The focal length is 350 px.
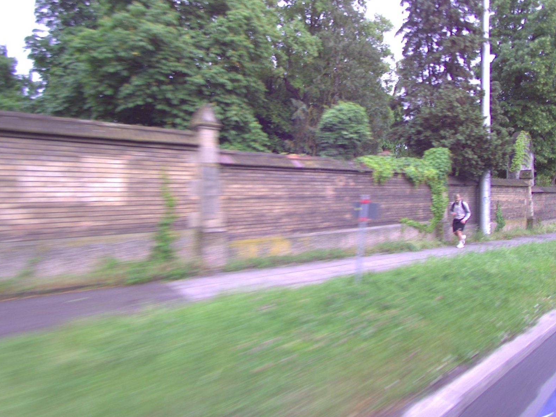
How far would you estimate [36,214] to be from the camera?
5.51m

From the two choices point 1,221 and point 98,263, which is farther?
point 98,263

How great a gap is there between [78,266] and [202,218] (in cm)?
219

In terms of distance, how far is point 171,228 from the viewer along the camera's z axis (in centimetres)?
668

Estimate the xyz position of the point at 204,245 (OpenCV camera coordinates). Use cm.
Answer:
(-140, 68, 676)

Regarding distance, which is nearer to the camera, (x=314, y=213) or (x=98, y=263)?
(x=98, y=263)

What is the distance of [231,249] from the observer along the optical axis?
290 inches

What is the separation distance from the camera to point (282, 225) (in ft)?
26.8

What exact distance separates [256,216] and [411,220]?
5.82 meters

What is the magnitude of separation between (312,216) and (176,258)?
3.51m

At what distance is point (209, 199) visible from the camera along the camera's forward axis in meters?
6.88

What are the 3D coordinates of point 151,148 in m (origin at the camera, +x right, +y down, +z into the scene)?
(-2.27, -1.04, 6.45)

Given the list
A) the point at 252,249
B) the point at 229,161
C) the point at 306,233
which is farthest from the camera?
the point at 306,233

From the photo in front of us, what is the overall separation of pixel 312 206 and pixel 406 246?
3.48m

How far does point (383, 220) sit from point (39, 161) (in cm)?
842

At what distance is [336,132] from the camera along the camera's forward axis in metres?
9.23

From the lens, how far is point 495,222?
1474cm

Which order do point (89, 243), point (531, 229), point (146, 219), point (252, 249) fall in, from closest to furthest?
point (89, 243) < point (146, 219) < point (252, 249) < point (531, 229)

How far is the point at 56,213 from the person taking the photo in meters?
5.66

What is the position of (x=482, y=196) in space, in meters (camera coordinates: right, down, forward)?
(8.26, -0.47, 13.69)

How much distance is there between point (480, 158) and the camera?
12.0 meters

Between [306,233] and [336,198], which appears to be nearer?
[306,233]

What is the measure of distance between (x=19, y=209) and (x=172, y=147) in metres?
2.49
